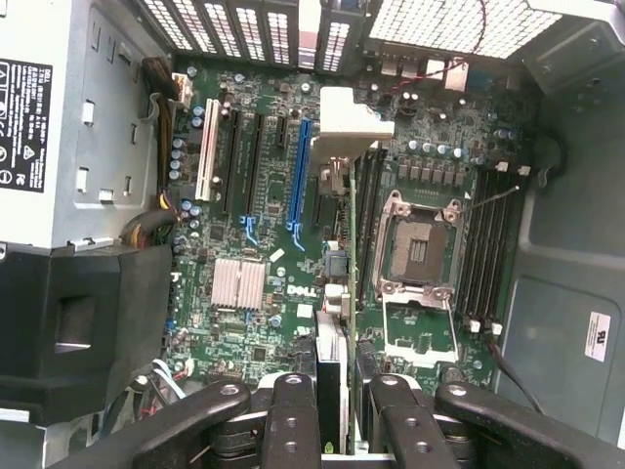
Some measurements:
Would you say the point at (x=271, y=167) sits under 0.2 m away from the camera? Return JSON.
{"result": false}
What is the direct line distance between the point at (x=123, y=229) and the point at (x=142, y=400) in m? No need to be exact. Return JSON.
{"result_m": 0.14}
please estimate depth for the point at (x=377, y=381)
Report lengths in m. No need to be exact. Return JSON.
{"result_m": 0.11}
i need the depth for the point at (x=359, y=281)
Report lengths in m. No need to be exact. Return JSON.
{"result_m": 0.35}
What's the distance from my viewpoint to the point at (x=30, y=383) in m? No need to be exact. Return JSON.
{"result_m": 0.20}
